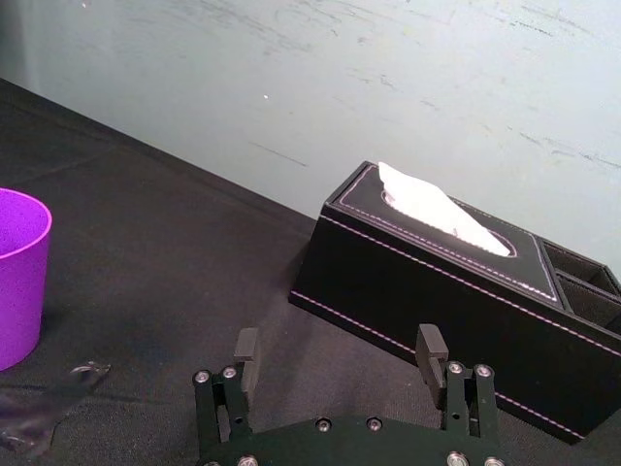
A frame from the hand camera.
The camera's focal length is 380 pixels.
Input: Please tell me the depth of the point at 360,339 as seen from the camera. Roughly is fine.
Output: 30 cm
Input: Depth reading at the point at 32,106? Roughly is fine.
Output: 46 cm
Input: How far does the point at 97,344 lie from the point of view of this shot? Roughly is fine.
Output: 23 cm
